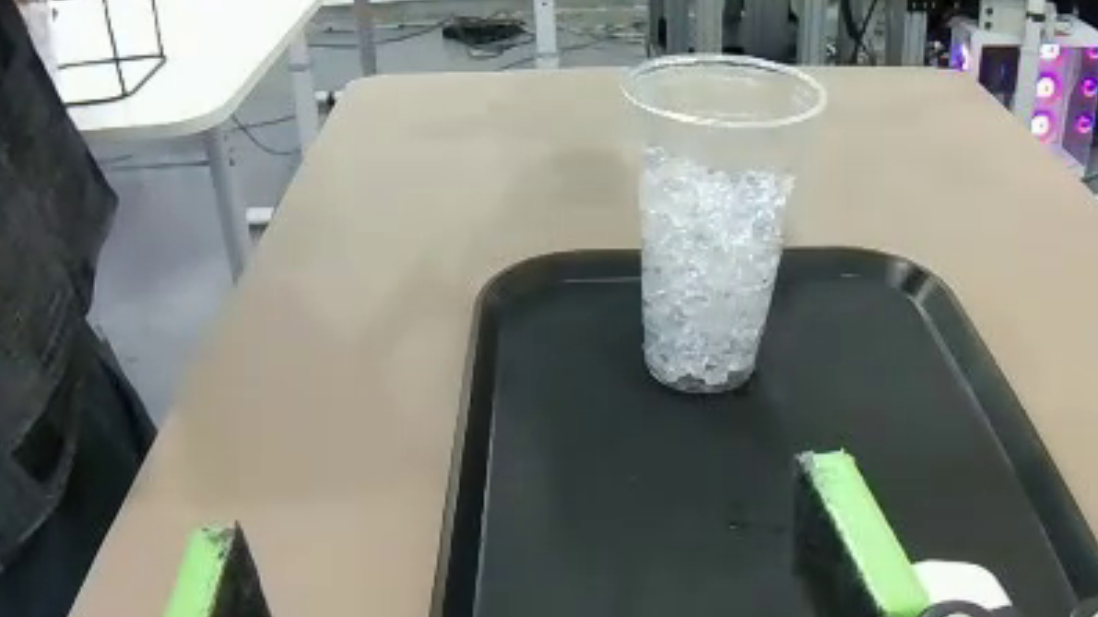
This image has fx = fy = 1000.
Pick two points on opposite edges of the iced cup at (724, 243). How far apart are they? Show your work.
True span ≈ 15.8 cm
Opposite edges: (724, 56), (724, 388)
Span in the image = 388 - 56 = 332 px
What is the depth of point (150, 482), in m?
0.43
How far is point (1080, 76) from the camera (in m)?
2.40
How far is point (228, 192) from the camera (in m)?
1.16
